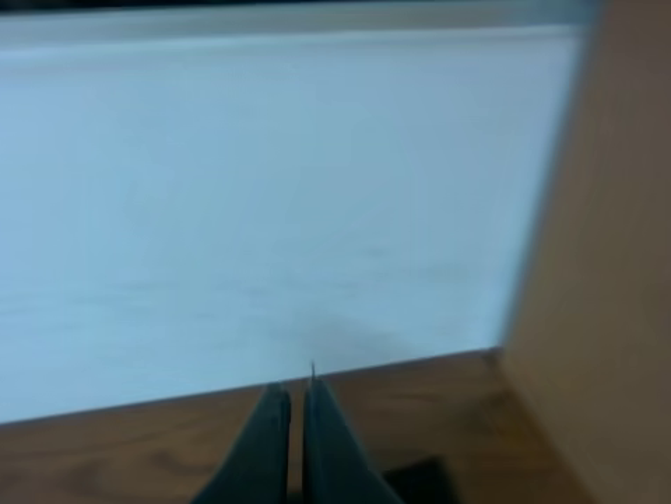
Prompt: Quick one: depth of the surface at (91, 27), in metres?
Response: 0.299 metres

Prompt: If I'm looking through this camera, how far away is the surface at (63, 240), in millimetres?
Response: 368 millimetres

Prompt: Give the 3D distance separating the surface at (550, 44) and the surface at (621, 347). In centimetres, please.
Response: 25.9 centimetres

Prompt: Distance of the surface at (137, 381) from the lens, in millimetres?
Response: 469 millimetres

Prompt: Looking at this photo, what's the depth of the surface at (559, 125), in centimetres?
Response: 42.4 centimetres

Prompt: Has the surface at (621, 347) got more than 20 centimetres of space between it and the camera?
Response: Yes

